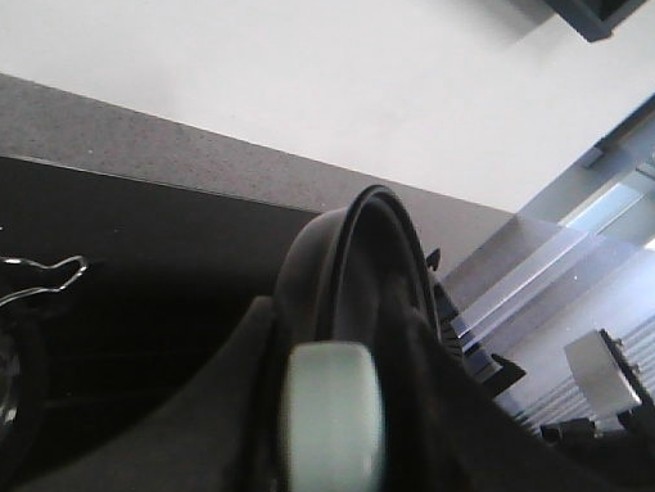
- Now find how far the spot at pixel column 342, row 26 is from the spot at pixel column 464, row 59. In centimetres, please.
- Approx. 19.6 cm.
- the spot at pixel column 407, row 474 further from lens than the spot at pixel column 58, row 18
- Nope.
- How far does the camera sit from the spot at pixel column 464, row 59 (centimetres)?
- Approx. 74.1 cm.
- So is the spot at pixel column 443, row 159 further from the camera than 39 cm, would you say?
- Yep.
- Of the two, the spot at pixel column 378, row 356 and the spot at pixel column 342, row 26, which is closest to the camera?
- The spot at pixel column 378, row 356.
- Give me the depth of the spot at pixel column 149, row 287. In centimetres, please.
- Approx. 45.5 cm.
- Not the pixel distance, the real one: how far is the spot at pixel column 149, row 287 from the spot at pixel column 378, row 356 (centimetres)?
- Approx. 36.5 cm.
